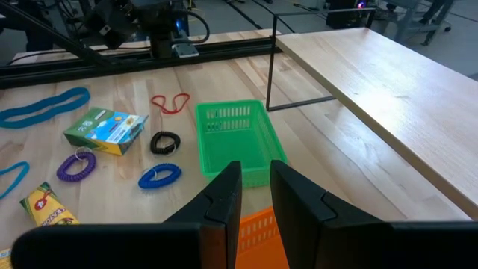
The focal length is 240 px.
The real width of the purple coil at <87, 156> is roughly 5.4 cm.
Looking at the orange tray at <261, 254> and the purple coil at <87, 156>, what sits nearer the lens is the orange tray.
